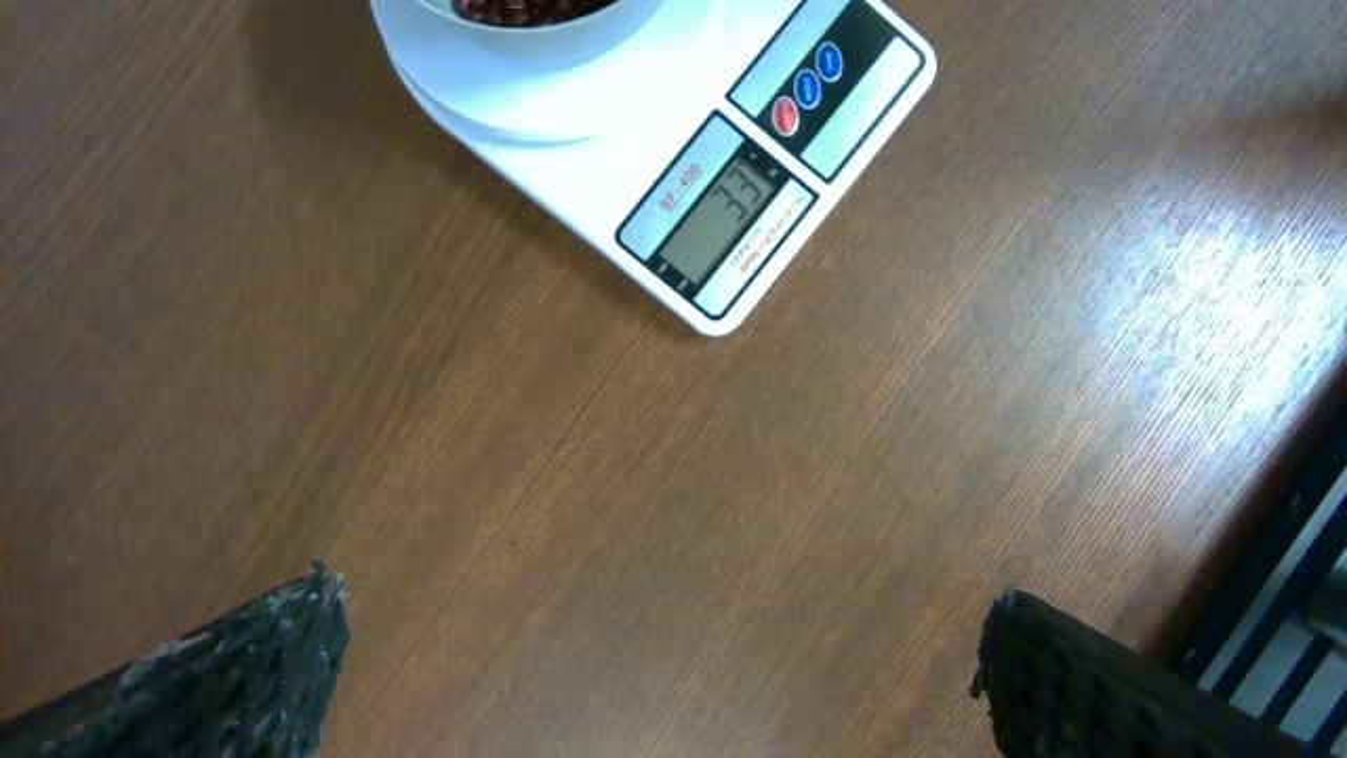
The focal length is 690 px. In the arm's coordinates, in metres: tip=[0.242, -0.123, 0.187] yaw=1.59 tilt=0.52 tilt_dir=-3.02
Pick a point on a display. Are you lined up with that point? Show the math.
Display: at (722, 213)
Going straight down, the gripper lands at: (699, 489)
Error right in the image: about 0.009 m
Error up in the image: about 0.113 m
Image right, in the arm's axes = (cos(yaw), sin(yaw)) = (cos(1.59), sin(1.59)) = (-0.019, 1.000)
Image up, in the arm's axes = (-sin(yaw), cos(yaw)) = (-1.000, -0.019)
Move = error right * image right + error up * image up = 0.009 * (-0.019, 1.000) + 0.113 * (-1.000, -0.019) = (-0.113, 0.007) m
New position = tip + move = (0.242, -0.123) + (-0.113, 0.007) = (0.129, -0.116) m
Length of the move = sqrt((-0.113)^2 + 0.007^2) = 0.113 m
Lined up (within 0.02 m)? 0.113 >= 0.02, so no
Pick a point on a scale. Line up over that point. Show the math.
Scale: at (689, 140)
Going straight down, the gripper lands at: (699, 489)
Error right in the image: about -0.004 m
Error up in the image: about 0.143 m
Image right, in the arm's axes = (cos(yaw), sin(yaw)) = (cos(1.59), sin(1.59)) = (-0.019, 1.000)
Image up, in the arm's axes = (-sin(yaw), cos(yaw)) = (-1.000, -0.019)
Move = error right * image right + error up * image up = -0.004 * (-0.019, 1.000) + 0.143 * (-1.000, -0.019) = (-0.143, -0.007) m
New position = tip + move = (0.242, -0.123) + (-0.143, -0.007) = (0.099, -0.130) m
Length of the move = sqrt((-0.143)^2 + (-0.007)^2) = 0.143 m
Lined up to begin with (within 0.02 m)? 0.143 >= 0.02, so no
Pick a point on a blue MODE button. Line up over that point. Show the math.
Blue MODE button: at (830, 62)
Going straight down, the gripper lands at: (699, 489)
Error right in the image: about 0.053 m
Error up in the image: about 0.176 m
Image right, in the arm's axes = (cos(yaw), sin(yaw)) = (cos(1.59), sin(1.59)) = (-0.019, 1.000)
Image up, in the arm's axes = (-sin(yaw), cos(yaw)) = (-1.000, -0.019)
Move = error right * image right + error up * image up = 0.053 * (-0.019, 1.000) + 0.176 * (-1.000, -0.019) = (-0.177, 0.050) m
New position = tip + move = (0.242, -0.123) + (-0.177, 0.050) = (0.065, -0.073) m
Length of the move = sqrt((-0.177)^2 + 0.050^2) = 0.184 m
Lined up to begin with (within 0.02 m)? 0.184 >= 0.02, so no
